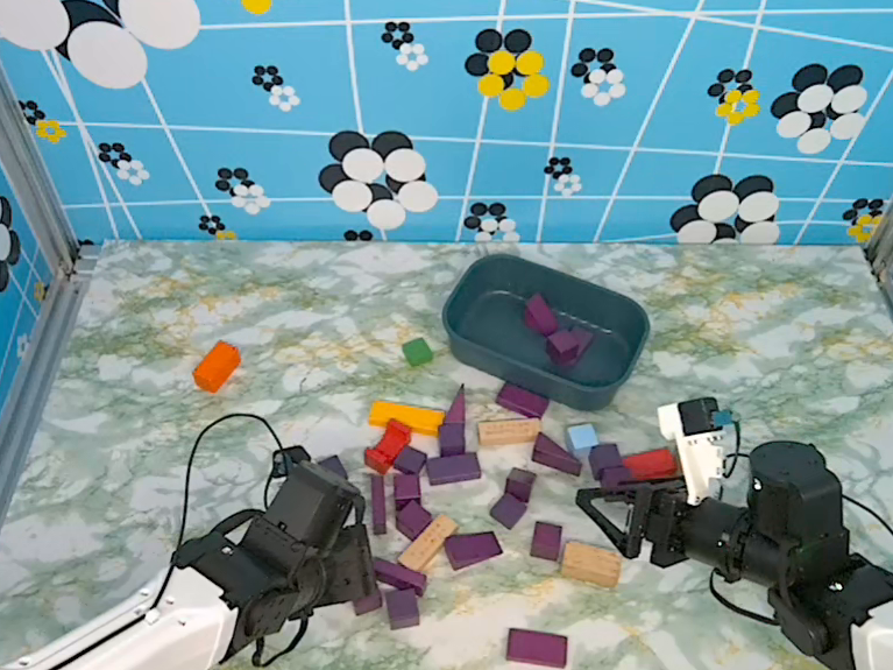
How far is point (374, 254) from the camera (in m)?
1.23
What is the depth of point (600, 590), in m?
0.91
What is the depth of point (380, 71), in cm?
105.3
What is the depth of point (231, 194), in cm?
120.2
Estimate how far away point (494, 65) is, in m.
1.05
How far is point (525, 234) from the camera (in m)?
1.26
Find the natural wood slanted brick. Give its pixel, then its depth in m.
(418, 558), 0.926 m
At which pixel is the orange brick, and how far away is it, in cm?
(215, 367), 108.5 cm
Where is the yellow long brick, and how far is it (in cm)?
(427, 422), 103.1 cm
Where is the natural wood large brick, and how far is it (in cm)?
(581, 562), 90.5 cm
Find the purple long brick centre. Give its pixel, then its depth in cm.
(465, 550), 93.7 cm
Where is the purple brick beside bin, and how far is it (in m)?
(515, 399), 1.058 m
